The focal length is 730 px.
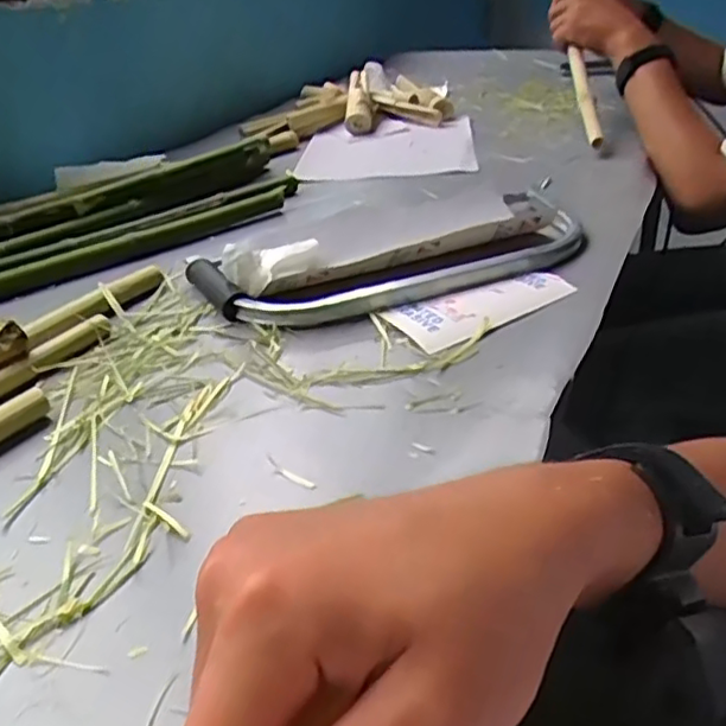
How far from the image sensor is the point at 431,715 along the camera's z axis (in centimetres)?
15.7

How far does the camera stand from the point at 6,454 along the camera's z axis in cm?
45.6

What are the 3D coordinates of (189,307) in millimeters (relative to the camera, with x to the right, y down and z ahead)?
(-145, -46, 607)

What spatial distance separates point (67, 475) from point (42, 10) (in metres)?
0.665

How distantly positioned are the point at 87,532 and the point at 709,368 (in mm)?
922

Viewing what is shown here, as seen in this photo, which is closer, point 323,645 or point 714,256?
point 323,645

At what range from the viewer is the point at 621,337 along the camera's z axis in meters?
1.067

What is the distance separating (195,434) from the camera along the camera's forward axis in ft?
1.490

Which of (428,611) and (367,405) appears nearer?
(428,611)

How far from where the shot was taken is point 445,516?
0.202 m

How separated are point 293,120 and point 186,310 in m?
0.544

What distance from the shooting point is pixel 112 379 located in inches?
20.34

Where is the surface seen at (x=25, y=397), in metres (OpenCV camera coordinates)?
(-0.218, 0.023, 0.470)

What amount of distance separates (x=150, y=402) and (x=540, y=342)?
0.271 metres

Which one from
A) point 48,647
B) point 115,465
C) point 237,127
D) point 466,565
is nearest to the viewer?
point 466,565

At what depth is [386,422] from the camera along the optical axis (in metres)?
0.452

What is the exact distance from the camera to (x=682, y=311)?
1.069 m

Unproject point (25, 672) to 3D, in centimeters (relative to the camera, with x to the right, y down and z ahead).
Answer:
(-14.6, 13.3, 31.5)

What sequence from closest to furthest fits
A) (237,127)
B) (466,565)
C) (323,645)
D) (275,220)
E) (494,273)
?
(323,645), (466,565), (494,273), (275,220), (237,127)

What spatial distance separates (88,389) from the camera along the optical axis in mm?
516

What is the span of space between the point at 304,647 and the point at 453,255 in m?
0.526

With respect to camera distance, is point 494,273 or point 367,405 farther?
point 494,273

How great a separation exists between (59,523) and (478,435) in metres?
0.239
